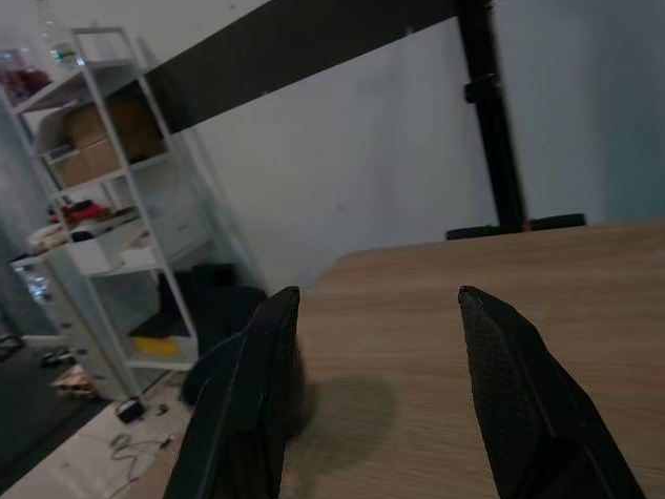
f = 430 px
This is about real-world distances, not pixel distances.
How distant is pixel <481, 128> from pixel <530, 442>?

~32.0 inches

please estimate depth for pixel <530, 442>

~2.7 inches

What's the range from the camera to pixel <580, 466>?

~2.5 inches

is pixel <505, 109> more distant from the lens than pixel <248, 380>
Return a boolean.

true

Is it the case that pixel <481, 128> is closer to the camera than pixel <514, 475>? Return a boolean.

false

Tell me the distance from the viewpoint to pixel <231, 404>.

~2.7 inches

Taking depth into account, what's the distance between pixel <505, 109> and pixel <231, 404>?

~32.9 inches

